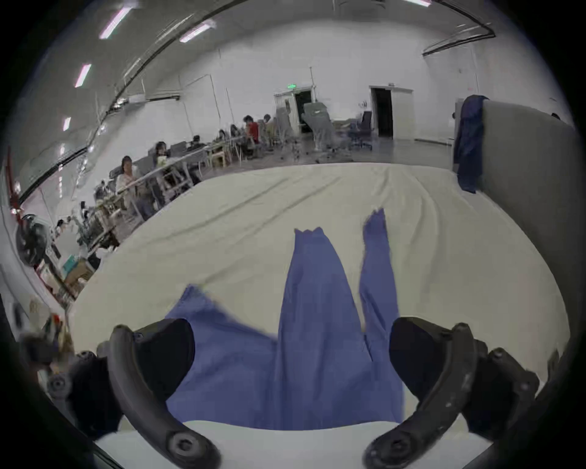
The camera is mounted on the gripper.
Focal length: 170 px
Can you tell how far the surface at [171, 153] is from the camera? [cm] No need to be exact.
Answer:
184 centimeters
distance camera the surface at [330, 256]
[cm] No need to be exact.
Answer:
39 centimeters
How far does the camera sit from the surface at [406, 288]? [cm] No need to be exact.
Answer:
28 centimeters
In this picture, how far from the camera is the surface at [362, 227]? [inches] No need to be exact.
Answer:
18 inches
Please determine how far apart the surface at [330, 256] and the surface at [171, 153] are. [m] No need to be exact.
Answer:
2.57 meters
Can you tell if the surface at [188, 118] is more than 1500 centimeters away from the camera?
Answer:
No
